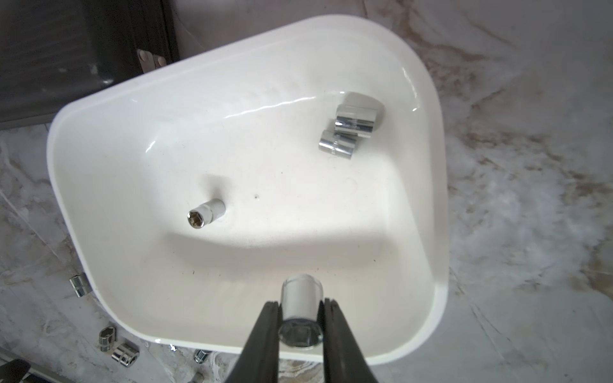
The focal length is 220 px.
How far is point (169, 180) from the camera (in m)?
0.202
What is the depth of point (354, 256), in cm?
17.3
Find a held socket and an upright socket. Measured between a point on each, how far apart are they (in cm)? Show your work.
Held socket: pixel (300, 294), depth ≈ 9.0 cm
Upright socket: pixel (205, 214), depth ≈ 17.0 cm
Offset across the image ≈ 8.0 cm
Depth offset = 17.0 - 9.0 = 8.0 cm
Total distance = √(offset across the image² + depth offset²) = √(8.0² + 8.0²) = 11.3 cm
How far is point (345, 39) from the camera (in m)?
0.089
